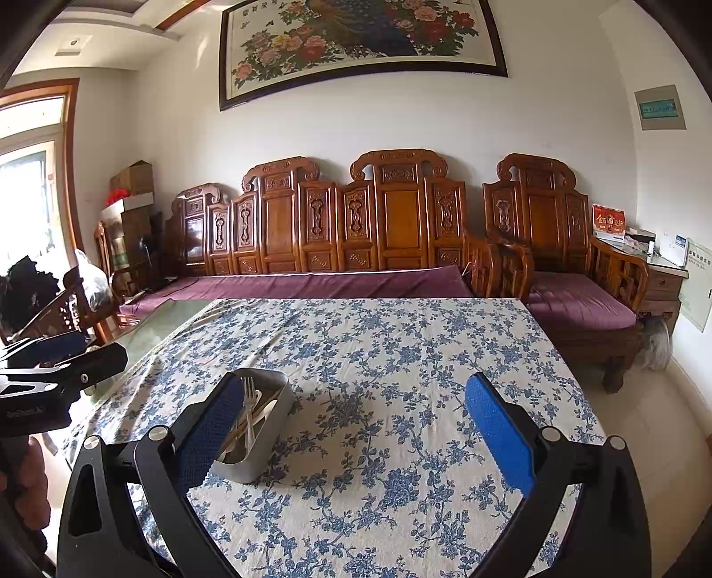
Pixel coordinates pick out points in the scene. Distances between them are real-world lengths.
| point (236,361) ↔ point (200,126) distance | 181.7 cm |
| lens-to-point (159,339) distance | 70.3 cm |
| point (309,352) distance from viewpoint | 61.0 cm |
